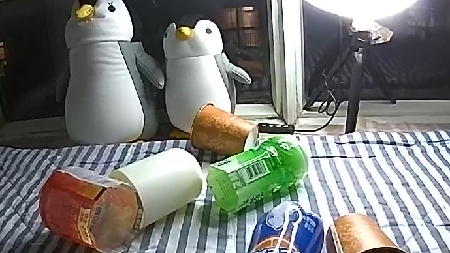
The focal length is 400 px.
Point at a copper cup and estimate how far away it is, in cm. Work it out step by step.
Location: (219, 132)
Opposite edges: (214, 153), (232, 115)
Size in the image = √((232 − 214)² + (153 − 115)²) = 42 px
Physical size ≈ 6.2 cm
Depth = focal length × physical size / size in the image = 400 × 6.2 / 42 = 59.0 cm
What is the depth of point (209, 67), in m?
0.672
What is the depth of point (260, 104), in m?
0.812
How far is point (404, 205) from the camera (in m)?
0.469
